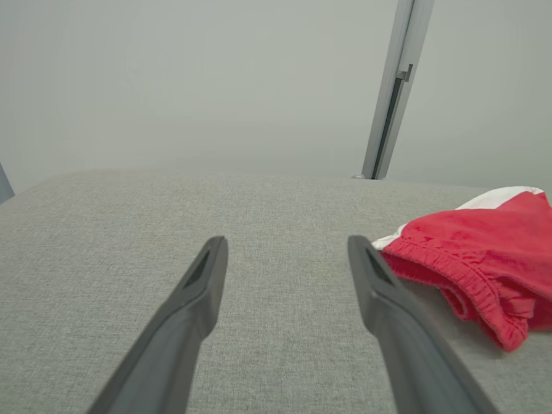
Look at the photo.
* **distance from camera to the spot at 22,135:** 760 millimetres
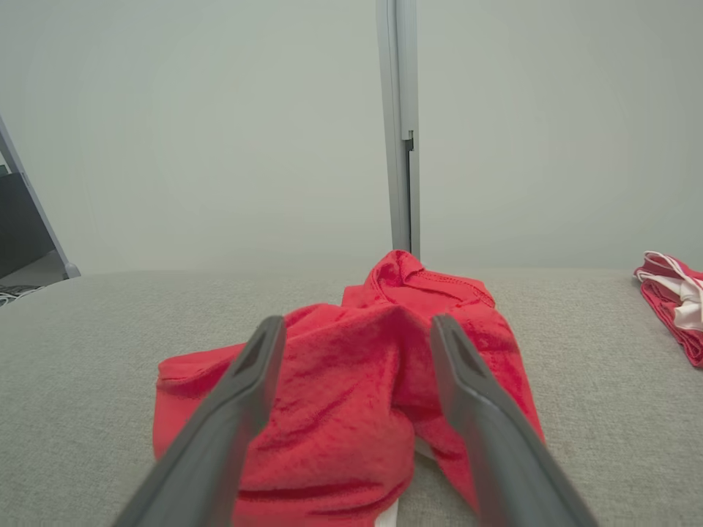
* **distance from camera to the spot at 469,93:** 616 millimetres
